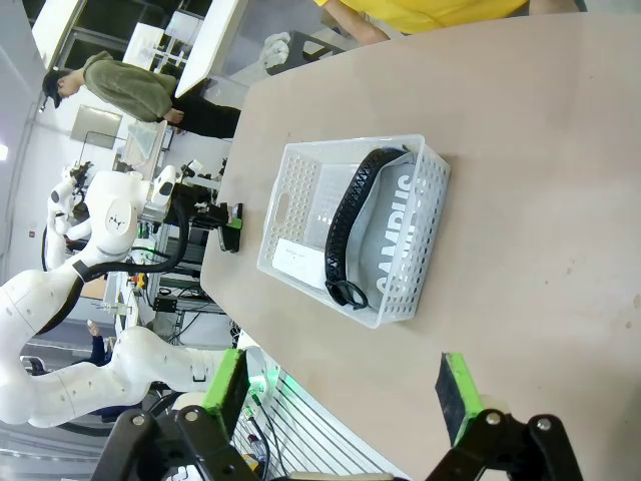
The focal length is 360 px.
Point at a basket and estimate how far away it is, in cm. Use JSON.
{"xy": [296, 185], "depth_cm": 59.8}
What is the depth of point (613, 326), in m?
0.24
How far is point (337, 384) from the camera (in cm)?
50.8
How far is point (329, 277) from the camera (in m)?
0.41
